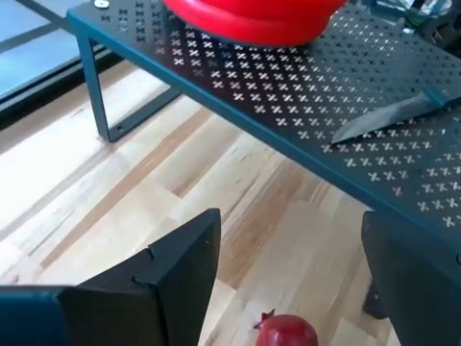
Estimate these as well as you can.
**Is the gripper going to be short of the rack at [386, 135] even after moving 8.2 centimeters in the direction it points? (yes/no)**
yes

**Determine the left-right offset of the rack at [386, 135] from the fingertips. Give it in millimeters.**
Roughly 71 millimeters to the right.

